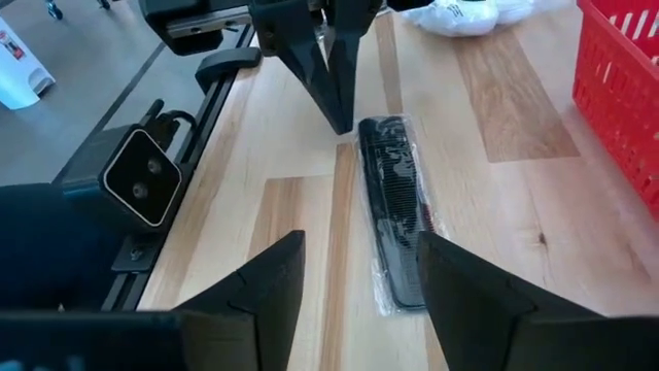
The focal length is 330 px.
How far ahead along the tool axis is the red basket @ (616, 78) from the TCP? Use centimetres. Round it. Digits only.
6
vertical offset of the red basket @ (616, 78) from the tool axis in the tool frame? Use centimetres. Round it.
up: 5
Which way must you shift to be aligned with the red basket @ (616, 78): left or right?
right
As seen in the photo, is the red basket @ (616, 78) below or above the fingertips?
above
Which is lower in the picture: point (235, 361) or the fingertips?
point (235, 361)
